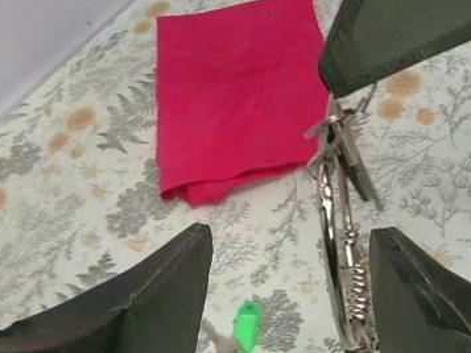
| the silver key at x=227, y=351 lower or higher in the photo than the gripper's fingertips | Lower. |
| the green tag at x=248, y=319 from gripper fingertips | 13 in. |
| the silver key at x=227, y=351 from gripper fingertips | 13 in. |
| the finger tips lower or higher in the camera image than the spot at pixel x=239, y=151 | Lower. |
